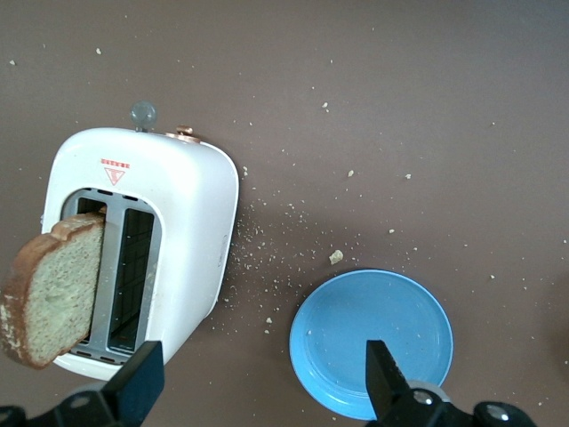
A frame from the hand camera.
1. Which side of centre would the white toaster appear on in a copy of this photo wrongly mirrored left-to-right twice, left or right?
left
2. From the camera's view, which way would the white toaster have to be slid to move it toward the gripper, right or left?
right
